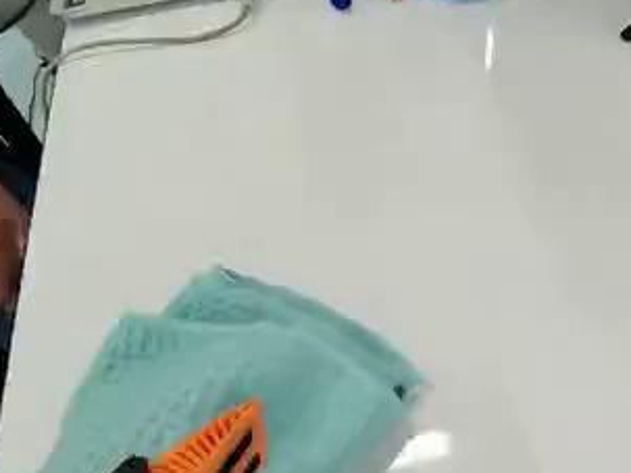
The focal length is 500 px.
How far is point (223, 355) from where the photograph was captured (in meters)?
0.246

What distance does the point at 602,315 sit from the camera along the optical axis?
0.794 feet

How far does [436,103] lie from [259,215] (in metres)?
0.151

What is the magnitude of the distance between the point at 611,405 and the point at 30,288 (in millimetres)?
340

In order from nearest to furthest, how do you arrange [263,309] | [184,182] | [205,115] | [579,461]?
[579,461], [263,309], [184,182], [205,115]

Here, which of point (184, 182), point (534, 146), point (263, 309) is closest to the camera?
point (263, 309)

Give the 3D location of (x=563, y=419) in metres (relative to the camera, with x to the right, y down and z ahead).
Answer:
(0.119, 0.089, 0.216)

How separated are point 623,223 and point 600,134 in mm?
78

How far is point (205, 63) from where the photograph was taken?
1.474 feet

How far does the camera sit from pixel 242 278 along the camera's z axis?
30.7 cm

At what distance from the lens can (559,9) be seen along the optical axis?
0.406m

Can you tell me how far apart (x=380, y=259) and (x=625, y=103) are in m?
0.216

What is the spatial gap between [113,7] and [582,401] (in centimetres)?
48.1

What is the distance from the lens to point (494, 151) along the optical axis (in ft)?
1.087

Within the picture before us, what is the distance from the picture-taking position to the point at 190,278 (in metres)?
0.326

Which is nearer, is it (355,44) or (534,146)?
(534,146)

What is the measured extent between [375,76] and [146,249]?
0.671ft

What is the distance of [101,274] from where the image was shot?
1.126ft

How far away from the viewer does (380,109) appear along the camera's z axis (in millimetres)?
379

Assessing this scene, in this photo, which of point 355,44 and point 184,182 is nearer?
point 184,182

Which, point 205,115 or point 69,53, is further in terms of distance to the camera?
point 69,53

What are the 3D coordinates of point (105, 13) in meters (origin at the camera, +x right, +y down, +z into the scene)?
(-0.165, -0.181, 0.502)

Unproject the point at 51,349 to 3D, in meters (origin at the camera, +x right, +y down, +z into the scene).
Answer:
(-0.142, 0.065, 0.318)
